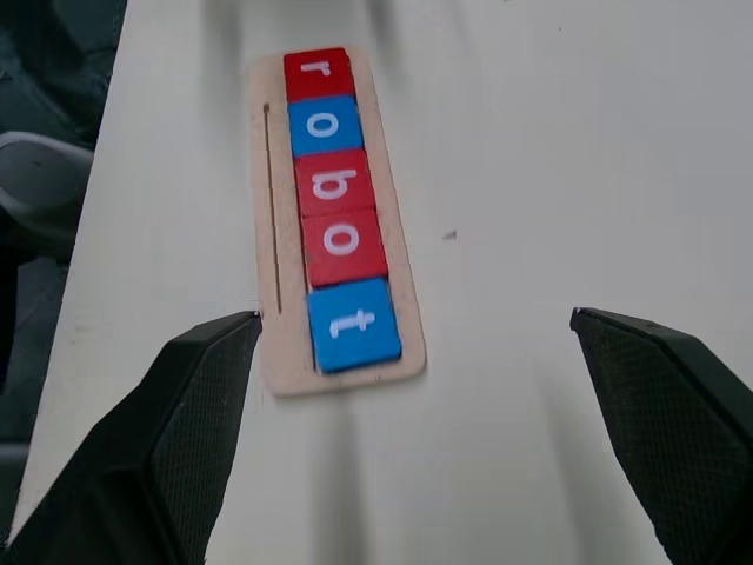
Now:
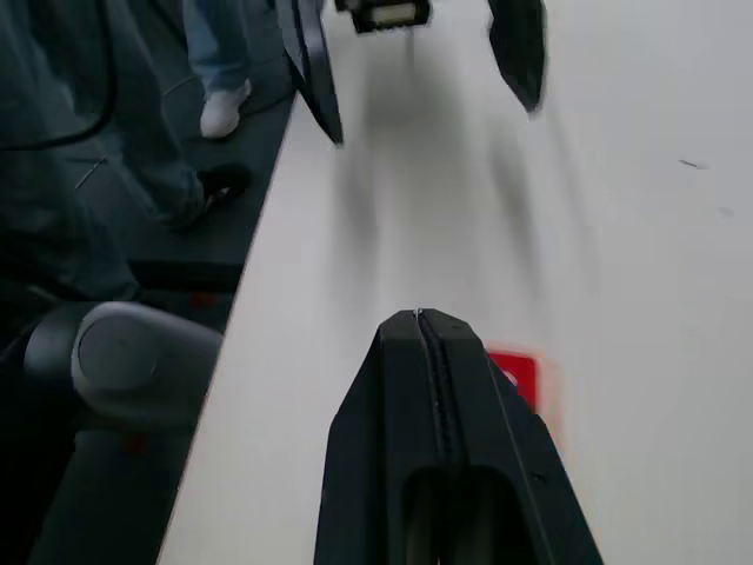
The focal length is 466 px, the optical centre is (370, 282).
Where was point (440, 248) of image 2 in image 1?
[319, 33]
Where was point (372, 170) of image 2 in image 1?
out of view
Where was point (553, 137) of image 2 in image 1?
out of view
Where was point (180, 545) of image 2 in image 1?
[136, 287]
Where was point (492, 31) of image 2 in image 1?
out of view
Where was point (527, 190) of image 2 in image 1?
out of view
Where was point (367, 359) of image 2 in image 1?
on the gripper
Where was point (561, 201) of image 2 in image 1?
out of view
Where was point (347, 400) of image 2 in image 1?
on the gripper
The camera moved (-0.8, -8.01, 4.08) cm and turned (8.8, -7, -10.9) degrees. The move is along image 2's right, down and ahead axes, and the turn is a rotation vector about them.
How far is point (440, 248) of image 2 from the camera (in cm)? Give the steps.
Same point in image 1: (319, 33)
Lens distortion: small
Corrected for the turn = (319, 33) rotated by (-8.8, 7, 10.9) degrees = (416, 119)
Shift in y = 119 - 248 = -129 px
Pixels from centre = 119 - 282 = -163 px
Depth = (focal length * move down - pixels from centre * move ahead) / shift = (466 * (-8.01) - (-163) * 4.08) / (-129) = (-3732.66 - (-665.04)) / (-129) = -3067.62 / (-129) = 23.8 cm
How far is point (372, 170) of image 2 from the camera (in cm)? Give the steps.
Same point in image 1: out of view, so can't triangulate
Depth: about 26.0 cm
